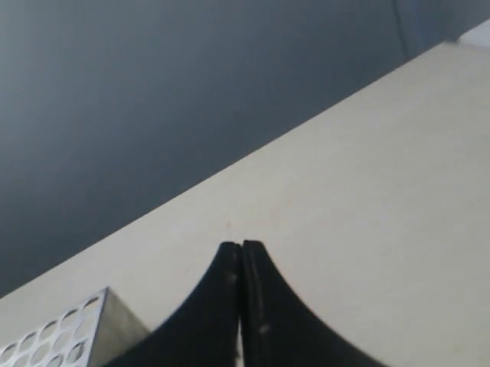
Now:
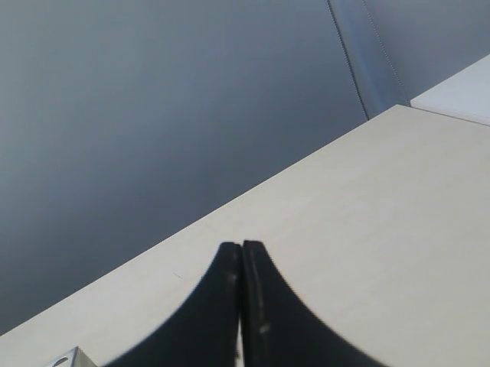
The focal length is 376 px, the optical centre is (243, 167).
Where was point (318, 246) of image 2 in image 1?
[348, 195]
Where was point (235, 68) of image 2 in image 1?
[262, 9]
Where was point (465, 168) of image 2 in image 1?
out of view
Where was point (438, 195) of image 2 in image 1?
[483, 141]
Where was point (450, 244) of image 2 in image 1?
out of view
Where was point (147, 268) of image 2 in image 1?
[174, 216]
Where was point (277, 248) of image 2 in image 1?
[305, 197]
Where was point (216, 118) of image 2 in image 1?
[241, 65]
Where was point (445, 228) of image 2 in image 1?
out of view
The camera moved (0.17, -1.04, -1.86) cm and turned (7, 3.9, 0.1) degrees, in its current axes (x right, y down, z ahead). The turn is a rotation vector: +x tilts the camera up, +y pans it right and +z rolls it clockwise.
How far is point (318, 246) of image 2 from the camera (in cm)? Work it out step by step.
In image 1: (348, 195)
Lens distortion: small
With the camera's turn undone = (348, 195) rotated by (-7, -3.9, -0.1) degrees = (322, 241)
Parallax in y = 241 - 246 = -5 px, too small to triangulate
Estimated depth ≈ 46.8 cm
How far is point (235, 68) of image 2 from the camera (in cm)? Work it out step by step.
In image 1: (262, 9)
Lens distortion: small
With the camera's turn undone = (262, 9) rotated by (-7, -3.9, -0.1) degrees = (236, 61)
Parallax in y = 61 - 68 = -7 px, too small to triangulate
Estimated depth ≈ 90.0 cm
